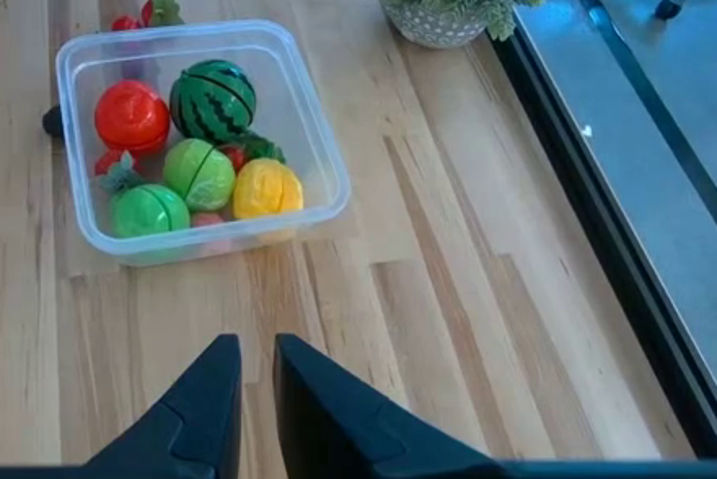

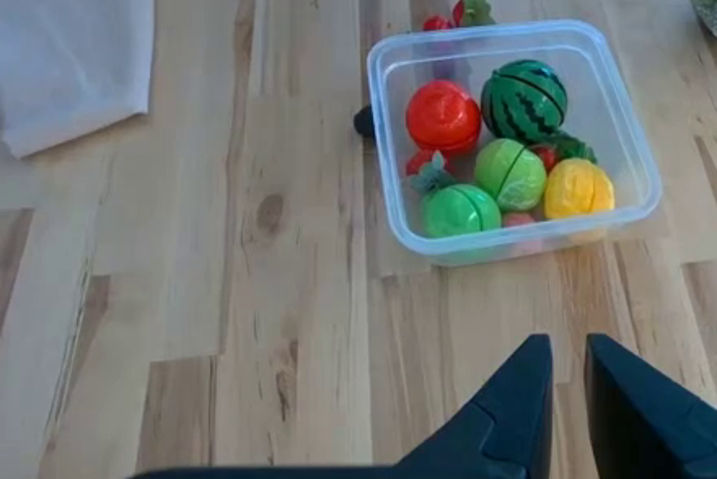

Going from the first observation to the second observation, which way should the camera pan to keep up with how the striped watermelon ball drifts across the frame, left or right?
right
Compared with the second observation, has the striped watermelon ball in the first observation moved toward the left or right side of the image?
left
